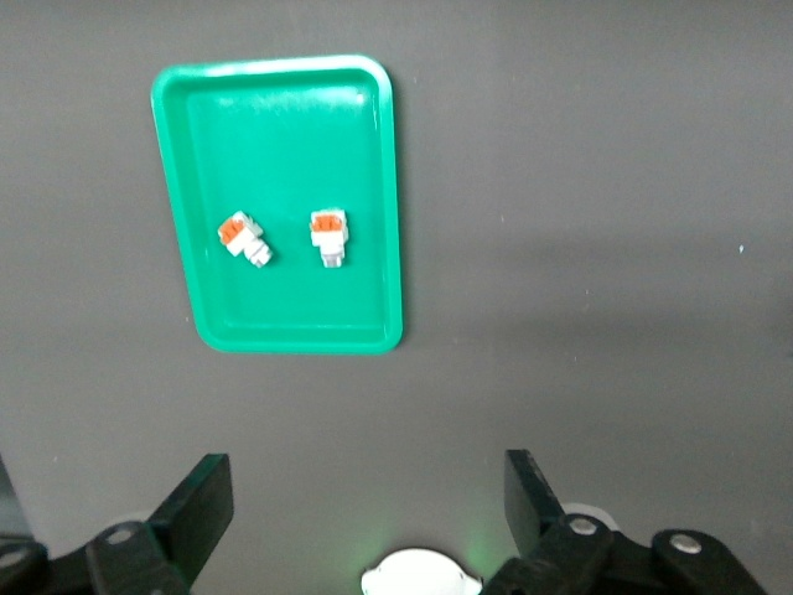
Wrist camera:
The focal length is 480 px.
Hey, how wide's the green tray?

26 centimeters

Find the depth of the green tray.

54 centimeters

